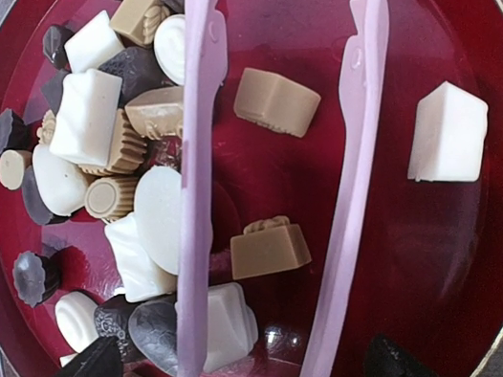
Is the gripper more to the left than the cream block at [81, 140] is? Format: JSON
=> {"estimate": false}
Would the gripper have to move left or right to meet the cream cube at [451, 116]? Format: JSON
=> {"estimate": "right"}
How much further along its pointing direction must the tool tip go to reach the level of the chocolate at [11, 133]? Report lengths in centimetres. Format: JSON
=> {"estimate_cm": 8.7}
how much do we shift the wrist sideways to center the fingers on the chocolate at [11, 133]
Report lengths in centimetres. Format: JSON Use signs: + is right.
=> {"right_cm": -12.8}
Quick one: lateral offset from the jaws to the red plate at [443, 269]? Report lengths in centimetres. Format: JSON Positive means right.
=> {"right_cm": 6.9}
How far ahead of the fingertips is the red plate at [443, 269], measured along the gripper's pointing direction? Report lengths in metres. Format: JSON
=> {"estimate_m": 0.011}
